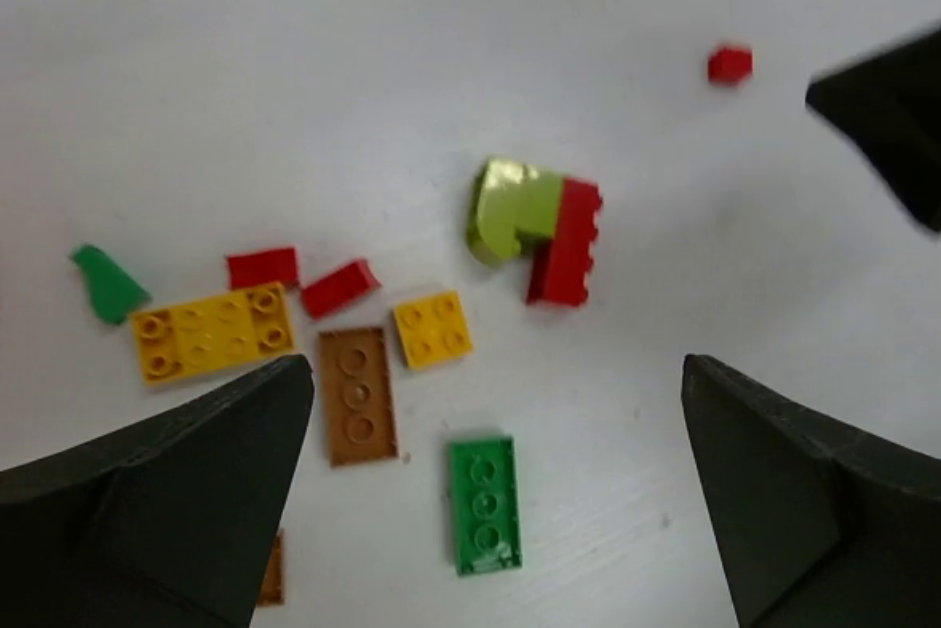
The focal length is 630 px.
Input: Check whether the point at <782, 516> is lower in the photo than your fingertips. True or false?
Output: true
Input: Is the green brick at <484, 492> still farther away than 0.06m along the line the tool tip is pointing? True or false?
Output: false
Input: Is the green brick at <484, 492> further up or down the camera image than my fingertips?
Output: down
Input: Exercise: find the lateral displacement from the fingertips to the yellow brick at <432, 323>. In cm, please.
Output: 3.3 to the left
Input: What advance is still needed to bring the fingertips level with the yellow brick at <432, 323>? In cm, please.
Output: 9.7
